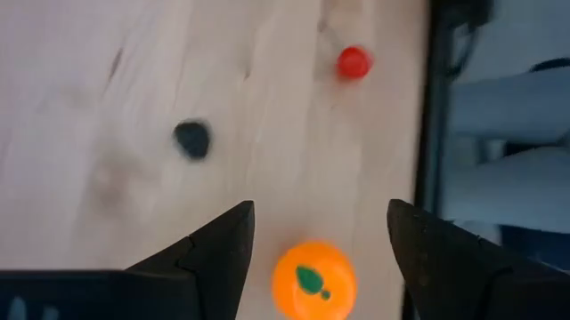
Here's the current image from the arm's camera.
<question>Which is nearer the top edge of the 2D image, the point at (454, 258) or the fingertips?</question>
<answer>the fingertips</answer>
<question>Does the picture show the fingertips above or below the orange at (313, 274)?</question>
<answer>above</answer>
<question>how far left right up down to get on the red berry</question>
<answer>0.037 m to the right, then 0.055 m up</answer>
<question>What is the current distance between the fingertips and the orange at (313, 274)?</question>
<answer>0.061 m</answer>
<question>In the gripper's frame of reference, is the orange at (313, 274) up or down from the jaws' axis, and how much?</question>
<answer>0.054 m down</answer>
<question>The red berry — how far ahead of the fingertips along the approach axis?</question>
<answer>0.122 m</answer>
